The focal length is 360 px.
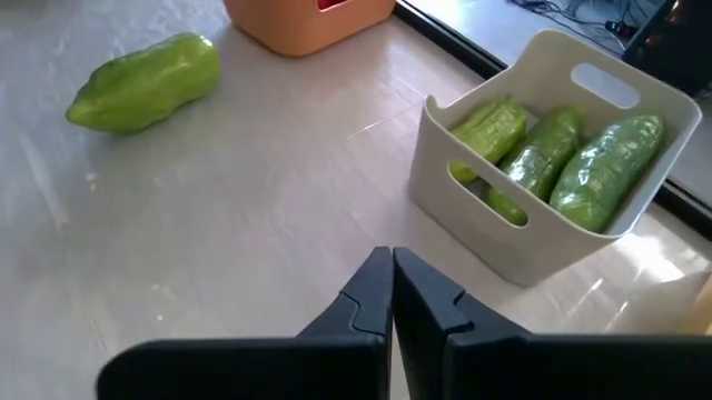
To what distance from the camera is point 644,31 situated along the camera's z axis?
90.09 inches

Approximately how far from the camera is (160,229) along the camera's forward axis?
23.9 cm

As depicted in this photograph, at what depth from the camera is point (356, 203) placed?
0.900 ft

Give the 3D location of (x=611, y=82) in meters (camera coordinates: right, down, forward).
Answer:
(0.239, -0.114, 0.343)

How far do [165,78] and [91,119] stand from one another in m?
0.059

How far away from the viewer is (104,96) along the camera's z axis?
0.250 metres

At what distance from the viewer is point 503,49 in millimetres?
2216

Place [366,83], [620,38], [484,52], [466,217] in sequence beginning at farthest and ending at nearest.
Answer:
[620,38]
[484,52]
[366,83]
[466,217]

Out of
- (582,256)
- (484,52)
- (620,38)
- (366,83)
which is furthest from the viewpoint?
(620,38)

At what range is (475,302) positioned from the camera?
7.0cm

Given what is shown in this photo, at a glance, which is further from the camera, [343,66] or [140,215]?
[343,66]

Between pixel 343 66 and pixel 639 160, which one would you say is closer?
pixel 639 160

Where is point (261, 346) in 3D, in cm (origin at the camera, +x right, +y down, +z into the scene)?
(-1.0, 1.4, 3.4)

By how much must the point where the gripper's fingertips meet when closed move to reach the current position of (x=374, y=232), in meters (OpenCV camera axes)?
(-0.002, 0.004, 0.152)

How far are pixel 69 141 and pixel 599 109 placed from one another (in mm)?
435

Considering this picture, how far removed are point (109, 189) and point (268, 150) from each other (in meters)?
0.115

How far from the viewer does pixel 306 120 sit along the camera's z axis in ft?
1.056

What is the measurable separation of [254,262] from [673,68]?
292.7cm

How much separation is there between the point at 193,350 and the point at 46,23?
47.9 centimetres

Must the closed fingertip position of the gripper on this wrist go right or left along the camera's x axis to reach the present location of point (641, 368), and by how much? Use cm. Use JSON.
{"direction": "right", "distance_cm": 1.7}

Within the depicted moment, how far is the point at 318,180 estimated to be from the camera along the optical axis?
283 millimetres

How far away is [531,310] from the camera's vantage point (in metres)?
0.241

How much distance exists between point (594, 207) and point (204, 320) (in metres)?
0.244

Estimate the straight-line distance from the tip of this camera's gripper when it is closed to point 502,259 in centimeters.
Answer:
15.3

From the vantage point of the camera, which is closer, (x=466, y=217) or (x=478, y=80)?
(x=466, y=217)

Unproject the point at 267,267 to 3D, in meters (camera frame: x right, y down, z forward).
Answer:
(-0.062, 0.043, 0.234)

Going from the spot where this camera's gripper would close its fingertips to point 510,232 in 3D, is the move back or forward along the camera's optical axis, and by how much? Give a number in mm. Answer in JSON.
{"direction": "forward", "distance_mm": 107}
